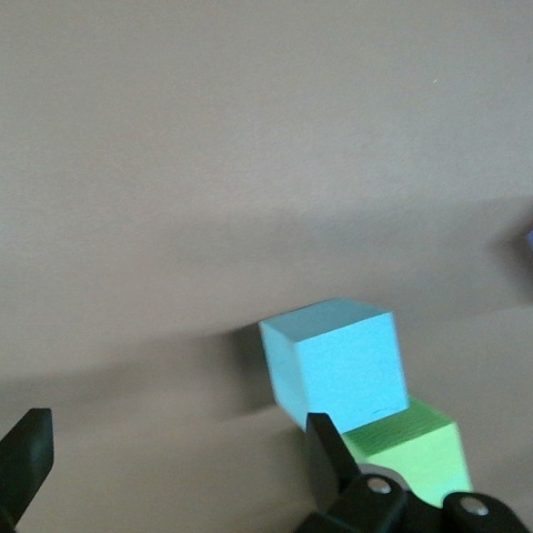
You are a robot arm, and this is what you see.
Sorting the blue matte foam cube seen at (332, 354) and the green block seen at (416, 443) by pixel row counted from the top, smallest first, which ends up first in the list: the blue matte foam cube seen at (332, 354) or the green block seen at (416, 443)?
the blue matte foam cube
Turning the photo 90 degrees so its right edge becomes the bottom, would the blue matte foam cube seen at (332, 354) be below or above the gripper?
below
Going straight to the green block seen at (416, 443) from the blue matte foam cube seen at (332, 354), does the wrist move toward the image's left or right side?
right
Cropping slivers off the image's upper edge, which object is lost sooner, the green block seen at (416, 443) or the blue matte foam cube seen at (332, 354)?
the blue matte foam cube
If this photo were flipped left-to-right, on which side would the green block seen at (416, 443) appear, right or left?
left
